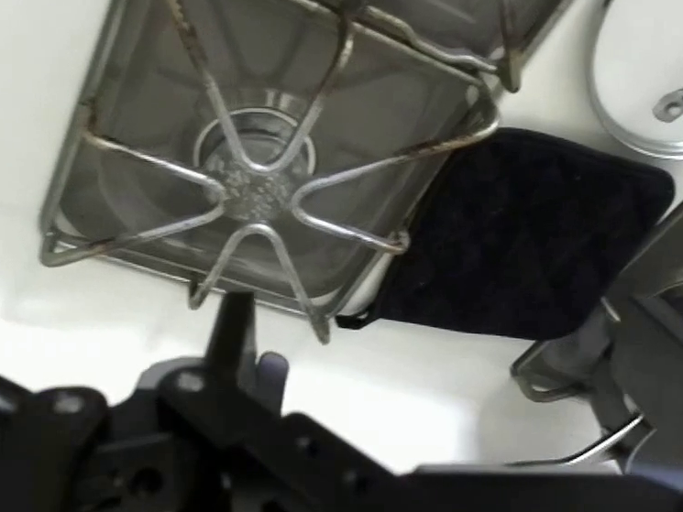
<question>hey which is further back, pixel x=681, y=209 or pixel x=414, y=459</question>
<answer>pixel x=414, y=459</answer>
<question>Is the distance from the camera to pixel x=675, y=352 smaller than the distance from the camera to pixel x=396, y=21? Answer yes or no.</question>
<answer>Yes</answer>
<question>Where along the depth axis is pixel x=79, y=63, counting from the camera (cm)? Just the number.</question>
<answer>36.1</answer>
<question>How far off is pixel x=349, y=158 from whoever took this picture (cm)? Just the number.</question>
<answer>43.0</answer>
